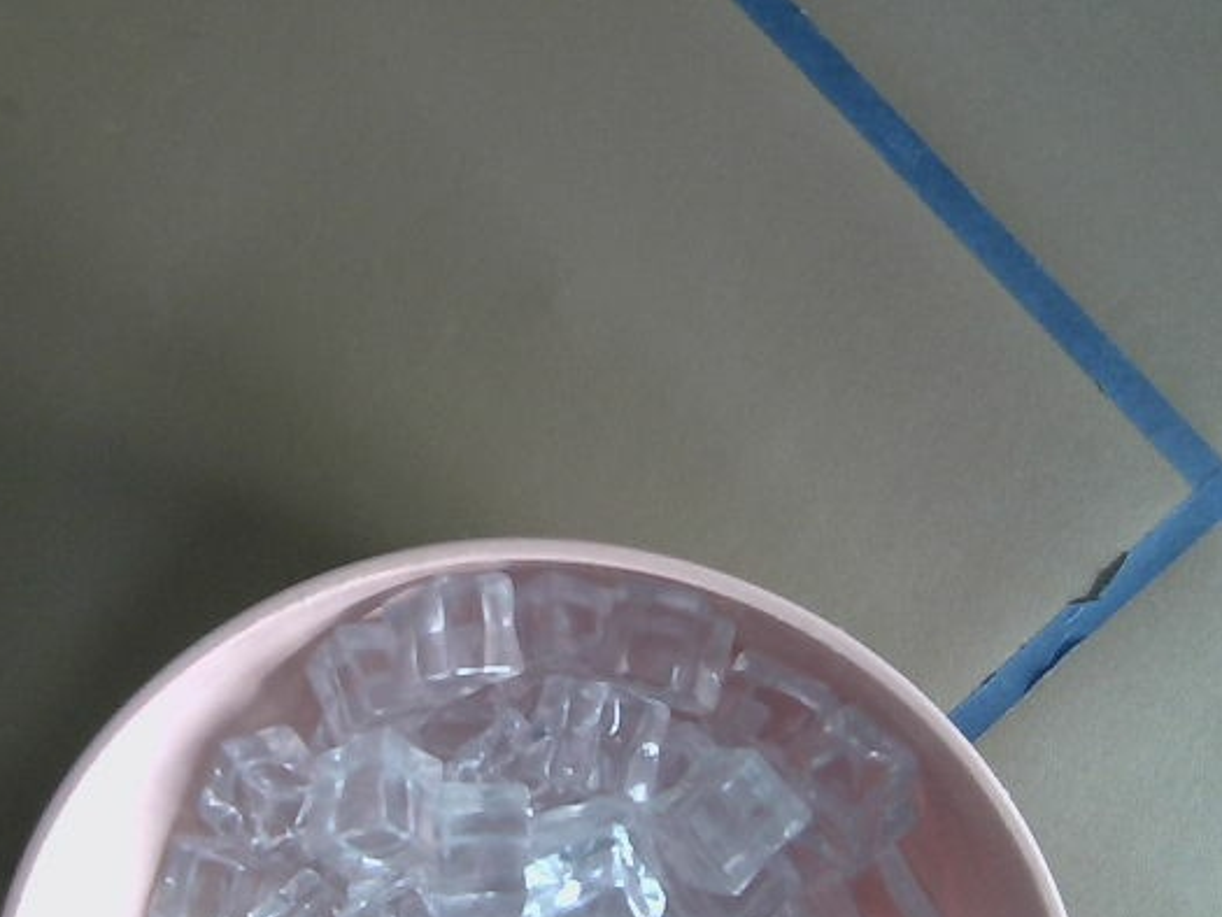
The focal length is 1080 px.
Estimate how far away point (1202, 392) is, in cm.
27.8
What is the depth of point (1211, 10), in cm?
26.9
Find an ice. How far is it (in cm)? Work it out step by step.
Position in the image: (727, 820)
Edge pixels: (670, 873), (772, 771)
Size in the image = √((772 − 670)² + (873 − 771)²) = 144 px
True size ≈ 3.0 cm
Depth = focal length × true size / size in the image = 1080 × 3.0 / 144 = 22.5 cm
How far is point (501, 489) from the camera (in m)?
0.285
